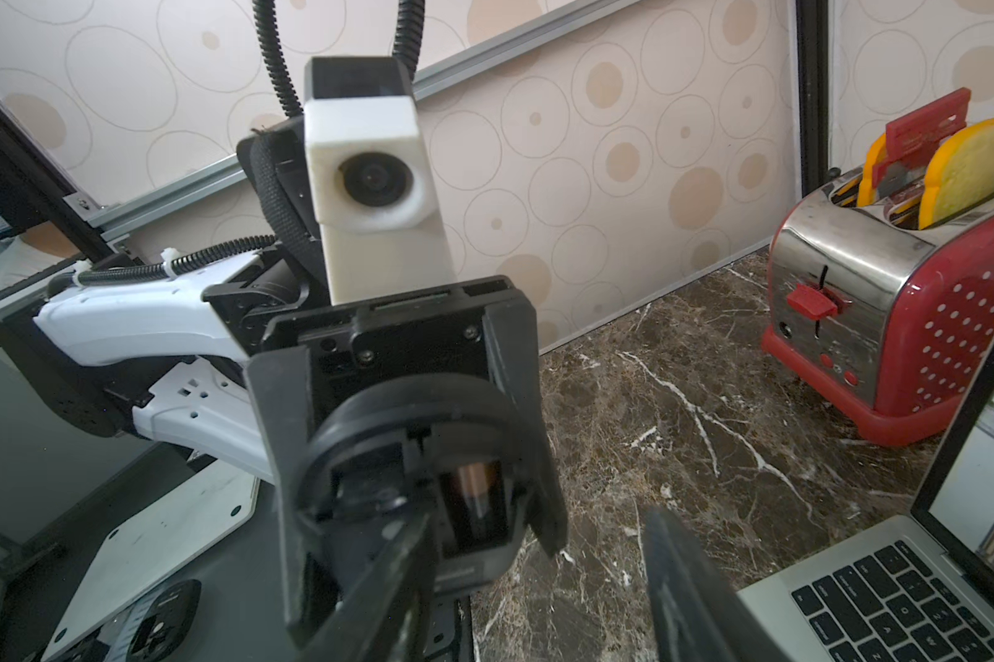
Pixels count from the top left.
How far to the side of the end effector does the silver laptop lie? That's 12.7 inches to the right.
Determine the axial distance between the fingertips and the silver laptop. Around 4.7 inches forward.
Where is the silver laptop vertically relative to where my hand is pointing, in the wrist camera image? You need 8.4 inches down.
